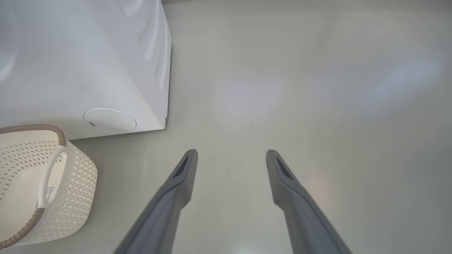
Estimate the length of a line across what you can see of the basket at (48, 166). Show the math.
Physical span ≈ 20.7 cm
Opposite edges: (48, 125), (48, 241)
Span in the image = 241 - 125 = 116 px
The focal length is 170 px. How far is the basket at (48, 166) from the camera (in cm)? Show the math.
Distance = focal length · physical span / span in the image = 170 · 20.7 / 116 = 30.3 cm
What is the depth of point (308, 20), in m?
0.747
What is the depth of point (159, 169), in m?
0.411
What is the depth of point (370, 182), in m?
0.380
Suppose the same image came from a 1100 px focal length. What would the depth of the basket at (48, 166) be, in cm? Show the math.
Distance = focal length · physical span / span in the image = 1100 · 20.7 / 116 = 196.3 cm
